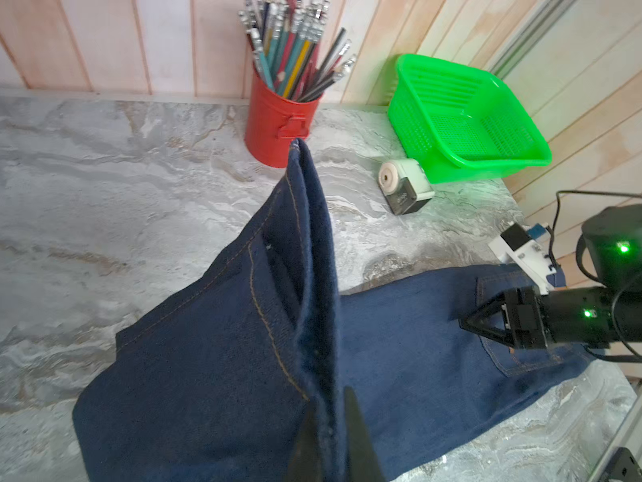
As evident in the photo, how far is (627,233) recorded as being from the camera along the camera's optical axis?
0.222m

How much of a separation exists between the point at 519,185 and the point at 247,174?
0.691 m

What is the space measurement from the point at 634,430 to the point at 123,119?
0.948 m

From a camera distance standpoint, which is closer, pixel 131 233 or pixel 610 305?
pixel 610 305

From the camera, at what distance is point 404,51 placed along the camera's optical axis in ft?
1.736

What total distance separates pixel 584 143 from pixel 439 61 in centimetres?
36.0

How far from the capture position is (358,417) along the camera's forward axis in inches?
3.02

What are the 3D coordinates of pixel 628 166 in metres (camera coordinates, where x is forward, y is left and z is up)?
(0.519, -0.620, 0.140)

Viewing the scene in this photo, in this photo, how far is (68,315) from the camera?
10.60 inches

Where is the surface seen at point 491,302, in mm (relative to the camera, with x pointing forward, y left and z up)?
(352, -230, -78)

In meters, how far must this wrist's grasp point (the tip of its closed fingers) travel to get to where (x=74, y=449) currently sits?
0.275

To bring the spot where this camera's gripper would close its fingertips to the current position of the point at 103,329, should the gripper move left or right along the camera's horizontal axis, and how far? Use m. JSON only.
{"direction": "left", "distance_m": 0.217}

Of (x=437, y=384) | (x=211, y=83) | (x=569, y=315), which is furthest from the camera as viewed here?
(x=211, y=83)

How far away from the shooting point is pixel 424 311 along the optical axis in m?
0.385

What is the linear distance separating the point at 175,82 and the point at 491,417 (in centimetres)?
63.6

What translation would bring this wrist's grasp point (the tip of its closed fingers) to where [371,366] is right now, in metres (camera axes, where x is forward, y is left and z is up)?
(0.234, -0.059, -0.093)

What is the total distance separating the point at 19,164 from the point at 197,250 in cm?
20.3

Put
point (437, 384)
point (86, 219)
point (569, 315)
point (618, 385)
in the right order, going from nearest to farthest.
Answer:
point (569, 315)
point (86, 219)
point (437, 384)
point (618, 385)

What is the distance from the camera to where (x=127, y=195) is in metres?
0.335

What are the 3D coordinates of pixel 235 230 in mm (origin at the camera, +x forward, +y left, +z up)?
(362, 112, 13)

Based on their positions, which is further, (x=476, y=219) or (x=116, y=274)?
(x=476, y=219)

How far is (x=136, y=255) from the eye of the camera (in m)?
0.310

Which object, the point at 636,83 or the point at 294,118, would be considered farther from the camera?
the point at 636,83

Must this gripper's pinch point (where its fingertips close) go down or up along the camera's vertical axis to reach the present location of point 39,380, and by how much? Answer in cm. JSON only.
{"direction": "down", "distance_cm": 6.1}

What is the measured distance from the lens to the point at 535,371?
15.68 inches

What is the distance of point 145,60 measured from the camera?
1.259 ft

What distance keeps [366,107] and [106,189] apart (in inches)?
18.80
